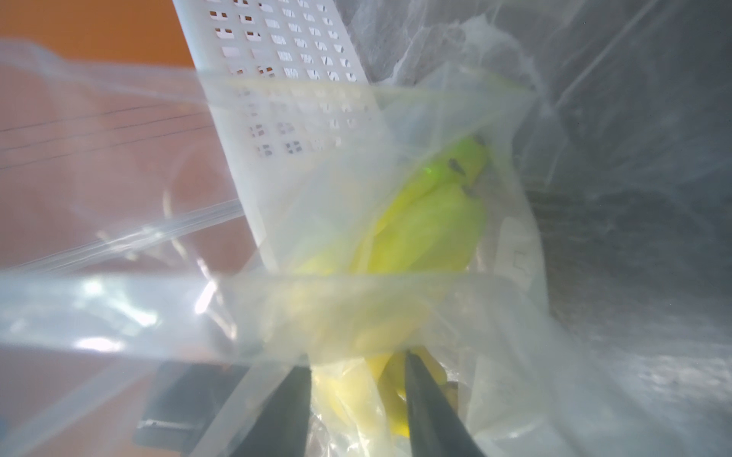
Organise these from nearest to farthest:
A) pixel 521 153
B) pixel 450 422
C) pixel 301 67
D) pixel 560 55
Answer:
1. pixel 450 422
2. pixel 560 55
3. pixel 521 153
4. pixel 301 67

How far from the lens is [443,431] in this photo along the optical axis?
0.202 ft

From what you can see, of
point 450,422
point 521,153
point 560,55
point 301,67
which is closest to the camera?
point 450,422

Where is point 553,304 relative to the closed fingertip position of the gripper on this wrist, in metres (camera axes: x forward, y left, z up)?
(0.020, -0.087, 0.017)

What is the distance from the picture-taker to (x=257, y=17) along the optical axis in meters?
0.14

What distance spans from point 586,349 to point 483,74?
0.12 meters

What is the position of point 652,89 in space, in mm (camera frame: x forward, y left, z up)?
(70, -80, 34)

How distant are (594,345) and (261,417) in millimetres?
126

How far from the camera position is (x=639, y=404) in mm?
96

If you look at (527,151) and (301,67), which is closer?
(527,151)

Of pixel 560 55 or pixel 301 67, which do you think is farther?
pixel 301 67

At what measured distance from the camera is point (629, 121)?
0.247ft

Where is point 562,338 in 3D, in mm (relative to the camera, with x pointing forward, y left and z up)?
(113, -91, -48)

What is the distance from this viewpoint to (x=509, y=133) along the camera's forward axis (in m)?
0.11

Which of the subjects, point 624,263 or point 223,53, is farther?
point 223,53

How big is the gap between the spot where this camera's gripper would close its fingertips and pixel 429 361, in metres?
0.03

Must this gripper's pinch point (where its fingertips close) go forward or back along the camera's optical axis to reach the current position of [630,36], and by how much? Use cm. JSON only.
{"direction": "back", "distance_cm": 2.5}

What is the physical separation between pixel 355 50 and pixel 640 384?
0.740 ft

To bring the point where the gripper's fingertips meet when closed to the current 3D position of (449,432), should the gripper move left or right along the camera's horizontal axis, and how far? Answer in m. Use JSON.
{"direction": "right", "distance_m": 0.021}

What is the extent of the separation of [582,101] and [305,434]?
14.0 centimetres

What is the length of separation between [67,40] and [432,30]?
514 mm

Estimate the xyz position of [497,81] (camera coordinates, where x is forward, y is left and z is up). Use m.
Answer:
(0.106, -0.058, 0.055)

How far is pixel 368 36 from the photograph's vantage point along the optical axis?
173mm

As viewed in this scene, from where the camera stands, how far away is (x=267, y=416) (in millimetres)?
66

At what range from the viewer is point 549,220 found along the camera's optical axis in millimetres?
105

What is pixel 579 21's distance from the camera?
0.08 metres
